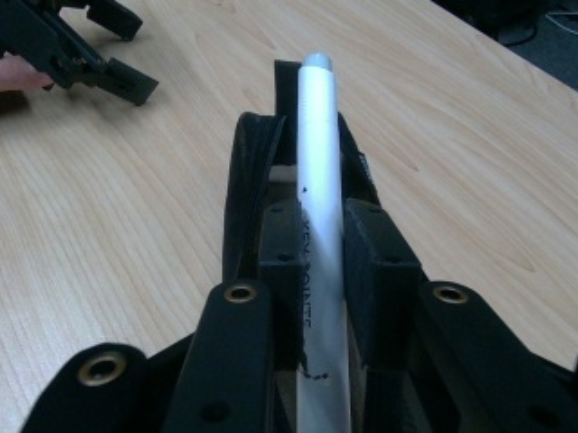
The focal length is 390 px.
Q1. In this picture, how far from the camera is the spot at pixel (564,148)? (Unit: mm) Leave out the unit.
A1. 310

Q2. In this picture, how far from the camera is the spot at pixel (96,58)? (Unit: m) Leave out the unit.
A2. 0.260

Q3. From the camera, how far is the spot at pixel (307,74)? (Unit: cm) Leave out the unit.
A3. 14.2

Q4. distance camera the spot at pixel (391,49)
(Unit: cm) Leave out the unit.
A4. 37.0

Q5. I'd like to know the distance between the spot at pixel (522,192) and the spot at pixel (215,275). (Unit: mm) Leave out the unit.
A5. 223

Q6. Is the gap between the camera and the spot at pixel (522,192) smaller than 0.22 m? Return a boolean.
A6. false

